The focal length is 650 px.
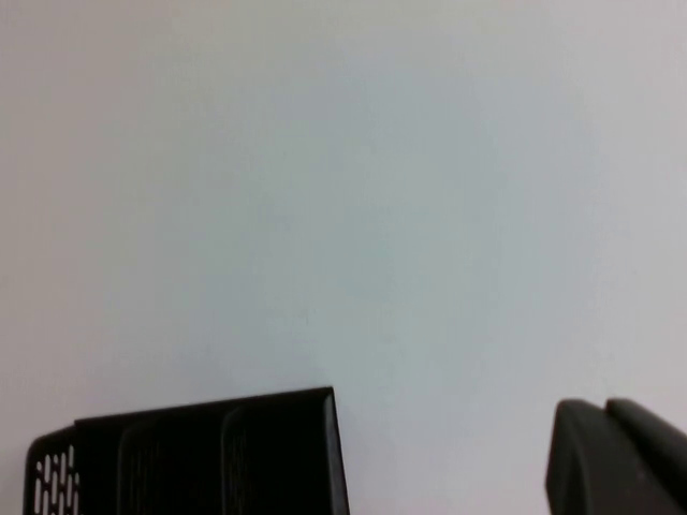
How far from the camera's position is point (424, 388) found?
625 millimetres

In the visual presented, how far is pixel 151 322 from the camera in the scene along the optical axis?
0.640 m

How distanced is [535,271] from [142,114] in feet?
1.381

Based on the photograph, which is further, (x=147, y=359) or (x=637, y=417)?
(x=147, y=359)

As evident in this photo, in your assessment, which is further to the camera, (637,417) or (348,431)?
(348,431)

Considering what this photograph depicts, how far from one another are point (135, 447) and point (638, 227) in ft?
1.672

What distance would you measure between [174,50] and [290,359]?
1.097 ft

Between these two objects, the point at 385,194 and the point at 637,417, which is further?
the point at 385,194

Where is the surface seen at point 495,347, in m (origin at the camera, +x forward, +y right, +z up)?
(0.627, 0.148, -0.073)

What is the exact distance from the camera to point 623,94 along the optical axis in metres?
0.639

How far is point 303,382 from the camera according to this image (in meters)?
0.629

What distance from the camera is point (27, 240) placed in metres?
0.652

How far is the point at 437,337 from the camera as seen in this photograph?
0.629m

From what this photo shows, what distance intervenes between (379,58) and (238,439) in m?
0.395

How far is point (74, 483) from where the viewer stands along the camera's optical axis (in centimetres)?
57.5

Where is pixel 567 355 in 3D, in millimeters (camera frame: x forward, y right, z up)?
(623, 215, -80)

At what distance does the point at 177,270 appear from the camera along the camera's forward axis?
0.646 metres

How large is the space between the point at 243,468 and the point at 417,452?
163 millimetres

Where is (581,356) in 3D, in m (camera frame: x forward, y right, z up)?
(0.623, 0.228, -0.081)

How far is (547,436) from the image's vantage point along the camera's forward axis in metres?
0.614

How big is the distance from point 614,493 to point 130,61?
678 millimetres
